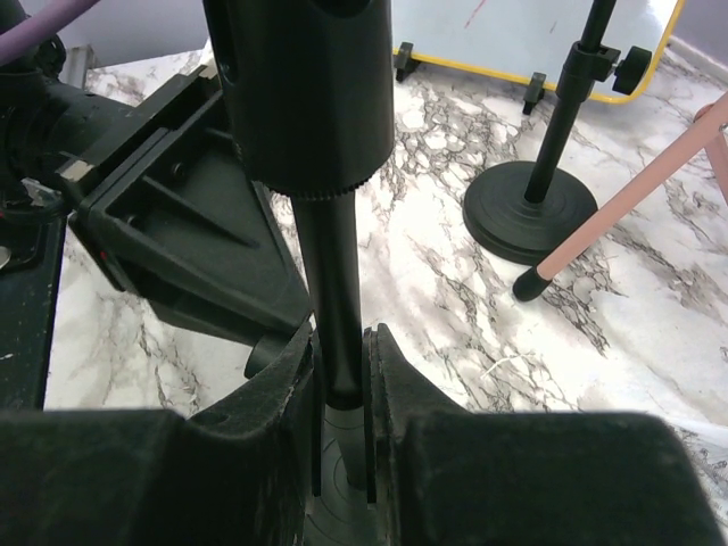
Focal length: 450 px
Operator: What's the extra depth of the spot at pixel (452, 96) beyond the spot at pixel (578, 391)? (in metres)
Robot: 0.208 m.
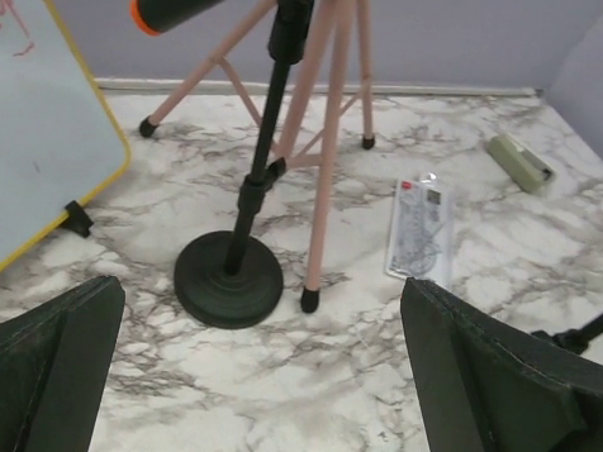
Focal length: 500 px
Operator: What's the extra depth of the spot at pixel (257, 90) beyond the spot at pixel (128, 433)? (in metres)
Robot: 0.348 m.
